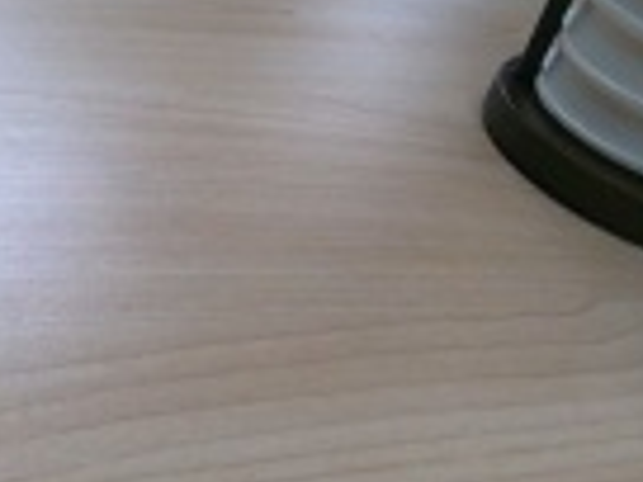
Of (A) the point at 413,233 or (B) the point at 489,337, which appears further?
(A) the point at 413,233

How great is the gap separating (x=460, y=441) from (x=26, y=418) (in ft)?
0.27

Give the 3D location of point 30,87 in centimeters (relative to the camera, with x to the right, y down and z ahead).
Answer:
(-7.5, -4.0, 26.1)

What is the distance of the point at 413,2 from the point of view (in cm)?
41.0

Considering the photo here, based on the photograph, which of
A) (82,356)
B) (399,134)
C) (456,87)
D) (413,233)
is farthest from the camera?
(456,87)

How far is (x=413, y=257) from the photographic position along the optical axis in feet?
0.83

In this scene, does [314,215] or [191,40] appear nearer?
[314,215]

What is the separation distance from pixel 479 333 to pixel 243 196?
0.06 meters

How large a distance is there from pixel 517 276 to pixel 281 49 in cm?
11.5

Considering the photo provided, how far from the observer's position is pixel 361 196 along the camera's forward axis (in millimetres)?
268

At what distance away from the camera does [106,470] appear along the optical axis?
0.533ft

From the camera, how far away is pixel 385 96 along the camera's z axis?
1.069 feet

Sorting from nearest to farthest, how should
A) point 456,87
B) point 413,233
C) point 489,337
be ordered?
1. point 489,337
2. point 413,233
3. point 456,87

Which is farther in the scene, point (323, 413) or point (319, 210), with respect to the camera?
point (319, 210)

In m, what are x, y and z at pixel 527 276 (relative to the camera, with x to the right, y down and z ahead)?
(0.048, 0.009, 0.262)

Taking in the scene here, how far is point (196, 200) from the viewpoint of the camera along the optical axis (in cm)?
24.1

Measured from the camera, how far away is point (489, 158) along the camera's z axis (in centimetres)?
31.2

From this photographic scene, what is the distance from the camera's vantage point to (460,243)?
26.5 cm

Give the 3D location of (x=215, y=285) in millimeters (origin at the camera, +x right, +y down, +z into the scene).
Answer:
(-23, 9, 215)

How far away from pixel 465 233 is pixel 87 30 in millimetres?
123

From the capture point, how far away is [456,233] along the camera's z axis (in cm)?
26.8

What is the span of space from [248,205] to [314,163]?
3.5 centimetres
